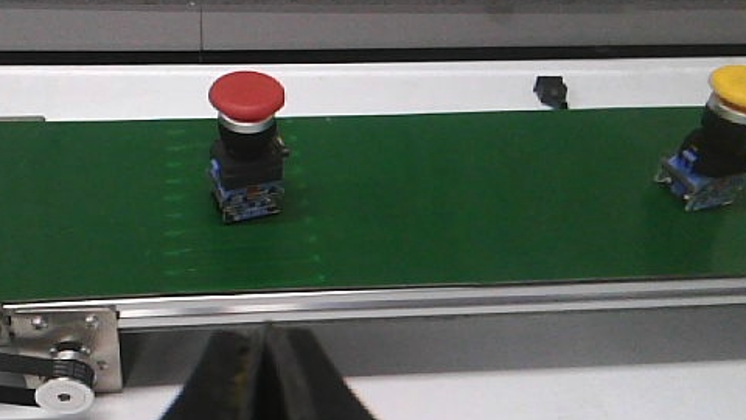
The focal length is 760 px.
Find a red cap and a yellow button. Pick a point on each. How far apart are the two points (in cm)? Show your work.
Red cap: at (247, 95), depth ≈ 37.5 cm
Yellow button: at (734, 83), depth ≈ 39.4 cm
Difference in the image plane ≈ 24.9 cm
Depth difference = 39.4 - 37.5 = 1.9 cm
Straight-line distance = √(difference in the image plane² + depth difference²) = √(24.9² + 1.9²) = 25.0 cm
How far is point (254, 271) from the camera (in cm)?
38.5
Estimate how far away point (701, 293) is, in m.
0.39
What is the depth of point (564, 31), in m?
0.67
